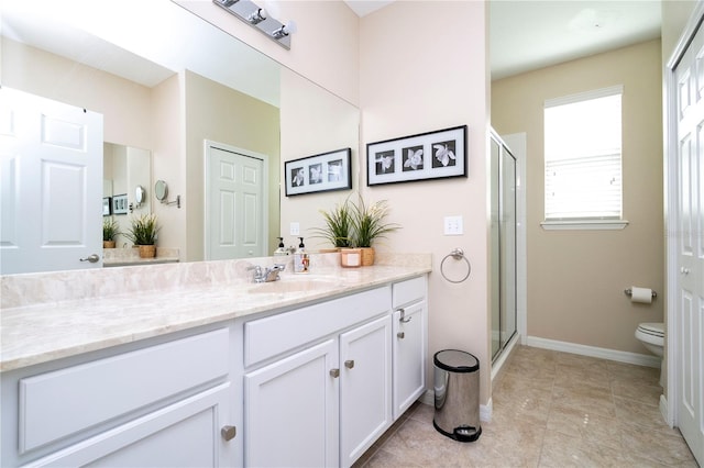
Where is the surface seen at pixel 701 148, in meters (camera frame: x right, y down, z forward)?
(1.57, -0.38, 1.43)

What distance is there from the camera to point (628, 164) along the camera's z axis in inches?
107

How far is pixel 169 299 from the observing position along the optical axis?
105 centimetres

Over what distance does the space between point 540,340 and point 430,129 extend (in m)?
2.38

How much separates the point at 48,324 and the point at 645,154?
12.4 ft

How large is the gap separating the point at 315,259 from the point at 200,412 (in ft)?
4.23

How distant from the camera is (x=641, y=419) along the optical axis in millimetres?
1858

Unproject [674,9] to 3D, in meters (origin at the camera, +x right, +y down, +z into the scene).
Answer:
(1.71, -1.19, 1.69)

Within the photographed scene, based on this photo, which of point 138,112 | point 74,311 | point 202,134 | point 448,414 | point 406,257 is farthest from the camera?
point 406,257

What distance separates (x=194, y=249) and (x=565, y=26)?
10.2 feet

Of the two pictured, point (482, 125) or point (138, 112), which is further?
point (482, 125)

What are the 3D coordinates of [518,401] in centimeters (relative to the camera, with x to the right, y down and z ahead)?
(109, 109, 208)

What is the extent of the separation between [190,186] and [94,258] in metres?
0.44

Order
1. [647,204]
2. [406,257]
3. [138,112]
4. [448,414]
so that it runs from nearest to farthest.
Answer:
[138,112], [448,414], [406,257], [647,204]

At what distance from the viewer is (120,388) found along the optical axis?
2.19 feet

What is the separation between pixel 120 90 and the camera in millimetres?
1150

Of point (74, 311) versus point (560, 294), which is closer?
point (74, 311)

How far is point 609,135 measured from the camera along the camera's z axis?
2820 mm

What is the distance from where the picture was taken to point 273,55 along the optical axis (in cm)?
175

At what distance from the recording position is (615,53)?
2.78 meters

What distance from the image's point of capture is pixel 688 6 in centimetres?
151

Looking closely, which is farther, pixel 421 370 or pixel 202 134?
pixel 421 370

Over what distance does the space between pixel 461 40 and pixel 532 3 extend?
83 cm
